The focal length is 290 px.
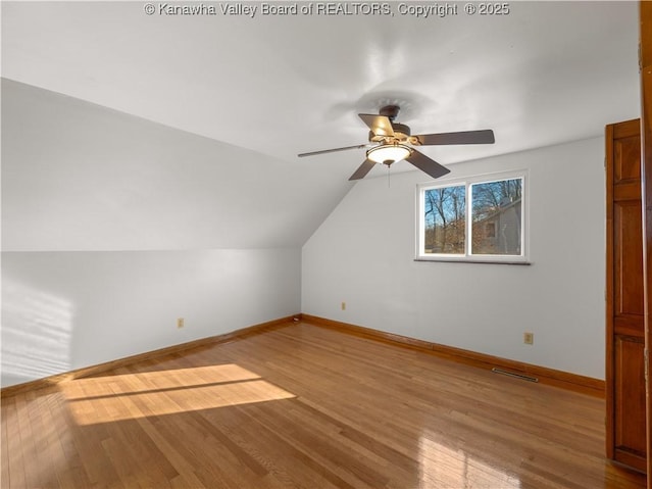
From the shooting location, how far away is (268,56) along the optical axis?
145cm

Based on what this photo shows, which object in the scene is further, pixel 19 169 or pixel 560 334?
pixel 560 334

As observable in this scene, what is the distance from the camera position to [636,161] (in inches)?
67.4

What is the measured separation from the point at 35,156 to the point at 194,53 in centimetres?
155

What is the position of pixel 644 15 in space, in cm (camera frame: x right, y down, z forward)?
(84, -60, 76)

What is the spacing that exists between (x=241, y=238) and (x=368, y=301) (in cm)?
206

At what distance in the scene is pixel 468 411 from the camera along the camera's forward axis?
2.32 meters

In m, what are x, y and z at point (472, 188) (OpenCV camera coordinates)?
(1.75, -0.67, 3.42)

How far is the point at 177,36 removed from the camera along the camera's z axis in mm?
1294

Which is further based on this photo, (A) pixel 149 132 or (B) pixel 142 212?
(B) pixel 142 212

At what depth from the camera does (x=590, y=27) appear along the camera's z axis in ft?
4.17

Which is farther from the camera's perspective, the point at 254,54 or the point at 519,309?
the point at 519,309

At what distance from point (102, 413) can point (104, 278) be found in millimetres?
1396

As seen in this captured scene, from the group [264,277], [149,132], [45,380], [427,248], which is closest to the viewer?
[149,132]

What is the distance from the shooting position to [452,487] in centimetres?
161

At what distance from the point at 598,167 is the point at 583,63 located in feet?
5.07

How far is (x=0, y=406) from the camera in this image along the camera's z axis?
7.71 feet

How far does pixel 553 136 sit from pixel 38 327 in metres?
5.02

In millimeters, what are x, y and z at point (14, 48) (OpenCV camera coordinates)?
(-1460, -919, 1352)

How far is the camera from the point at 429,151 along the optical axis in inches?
118

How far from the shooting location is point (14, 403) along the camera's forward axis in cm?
241

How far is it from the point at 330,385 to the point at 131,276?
252 cm

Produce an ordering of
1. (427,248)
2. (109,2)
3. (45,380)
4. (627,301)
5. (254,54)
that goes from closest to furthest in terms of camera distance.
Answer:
(109,2), (254,54), (627,301), (45,380), (427,248)
